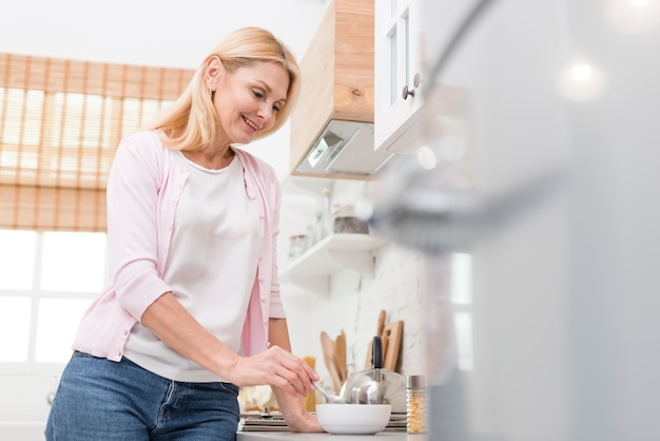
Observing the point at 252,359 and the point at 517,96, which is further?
the point at 252,359

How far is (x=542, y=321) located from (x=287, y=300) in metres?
3.34

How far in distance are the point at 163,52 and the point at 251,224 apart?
2702 mm

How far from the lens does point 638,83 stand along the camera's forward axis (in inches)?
15.2

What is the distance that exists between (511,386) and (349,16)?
1.72 m

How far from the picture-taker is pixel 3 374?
12.0ft

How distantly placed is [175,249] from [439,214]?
33.5 inches

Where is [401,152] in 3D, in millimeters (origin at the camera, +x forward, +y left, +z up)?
(1824, -170, 162)

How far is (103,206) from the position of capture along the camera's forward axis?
144 inches

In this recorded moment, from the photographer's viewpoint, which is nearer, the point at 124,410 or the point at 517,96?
the point at 517,96

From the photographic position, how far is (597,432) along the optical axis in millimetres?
396

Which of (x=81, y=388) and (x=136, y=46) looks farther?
(x=136, y=46)

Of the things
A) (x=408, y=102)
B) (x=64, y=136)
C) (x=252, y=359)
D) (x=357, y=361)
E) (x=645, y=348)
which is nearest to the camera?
(x=645, y=348)

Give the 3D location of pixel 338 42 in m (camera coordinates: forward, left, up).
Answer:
(2.02, -0.02, 0.47)

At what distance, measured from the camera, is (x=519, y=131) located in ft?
1.51

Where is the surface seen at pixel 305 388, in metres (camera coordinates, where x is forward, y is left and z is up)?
(1.19, 0.04, -0.26)

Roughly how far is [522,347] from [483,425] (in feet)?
0.22

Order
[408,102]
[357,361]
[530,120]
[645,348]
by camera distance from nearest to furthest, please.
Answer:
[645,348] < [530,120] < [408,102] < [357,361]

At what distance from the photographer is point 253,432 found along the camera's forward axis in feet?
4.51

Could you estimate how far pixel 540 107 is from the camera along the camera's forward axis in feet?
1.45

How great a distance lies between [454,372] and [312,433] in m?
0.90

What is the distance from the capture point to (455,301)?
1.70ft

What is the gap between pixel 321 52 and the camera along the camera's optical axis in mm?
2213
